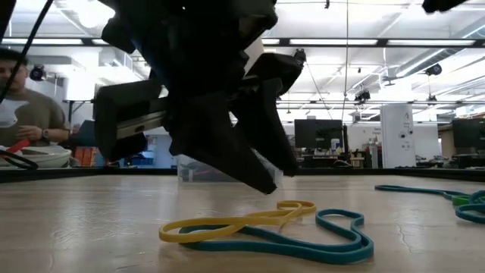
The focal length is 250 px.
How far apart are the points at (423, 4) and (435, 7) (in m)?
0.010
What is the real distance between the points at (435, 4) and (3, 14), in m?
0.538
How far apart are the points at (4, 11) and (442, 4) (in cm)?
53.8
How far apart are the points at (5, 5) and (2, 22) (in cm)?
2.4
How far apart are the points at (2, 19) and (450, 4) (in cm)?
54.7
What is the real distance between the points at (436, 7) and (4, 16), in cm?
53.7
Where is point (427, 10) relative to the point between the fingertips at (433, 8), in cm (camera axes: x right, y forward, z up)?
-0.1, 0.5, 0.1
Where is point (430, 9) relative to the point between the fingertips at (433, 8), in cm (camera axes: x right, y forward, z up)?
0.1, 0.5, 0.2
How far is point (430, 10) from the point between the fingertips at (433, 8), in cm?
0.6
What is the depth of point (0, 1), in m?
0.353
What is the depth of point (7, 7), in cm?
36.1
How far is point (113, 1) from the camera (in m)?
0.244
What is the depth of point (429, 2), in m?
0.207
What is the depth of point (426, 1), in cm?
20.7
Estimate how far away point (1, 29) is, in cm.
36.7
